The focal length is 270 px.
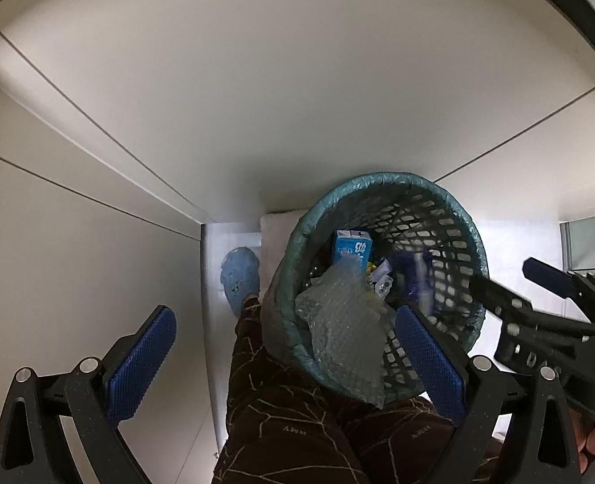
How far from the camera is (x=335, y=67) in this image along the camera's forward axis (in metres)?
0.14

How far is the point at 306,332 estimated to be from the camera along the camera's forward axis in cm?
28.2

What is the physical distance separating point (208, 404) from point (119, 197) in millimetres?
680

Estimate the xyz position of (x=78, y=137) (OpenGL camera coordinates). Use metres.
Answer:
(-0.202, 0.096, -0.180)

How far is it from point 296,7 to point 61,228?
24.2 centimetres

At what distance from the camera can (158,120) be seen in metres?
0.18

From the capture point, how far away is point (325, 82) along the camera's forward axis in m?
0.16

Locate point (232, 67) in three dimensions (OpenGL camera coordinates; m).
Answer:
(-0.038, 0.104, -0.136)

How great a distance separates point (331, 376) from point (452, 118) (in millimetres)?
277

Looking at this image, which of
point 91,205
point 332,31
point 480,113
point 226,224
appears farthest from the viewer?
point 226,224

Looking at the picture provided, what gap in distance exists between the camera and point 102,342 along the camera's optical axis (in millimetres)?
229

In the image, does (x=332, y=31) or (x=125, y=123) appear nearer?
(x=332, y=31)

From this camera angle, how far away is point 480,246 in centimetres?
30.6

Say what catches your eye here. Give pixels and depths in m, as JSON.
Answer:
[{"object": "blue slipper", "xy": [240, 280], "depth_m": 0.731}, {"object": "basket", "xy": [300, 231], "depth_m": 0.284}, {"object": "wrapper", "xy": [414, 280], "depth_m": 0.450}]

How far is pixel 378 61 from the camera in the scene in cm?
13.2

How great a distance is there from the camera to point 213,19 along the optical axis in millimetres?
96

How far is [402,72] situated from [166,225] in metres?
0.44

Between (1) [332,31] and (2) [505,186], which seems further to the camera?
(2) [505,186]
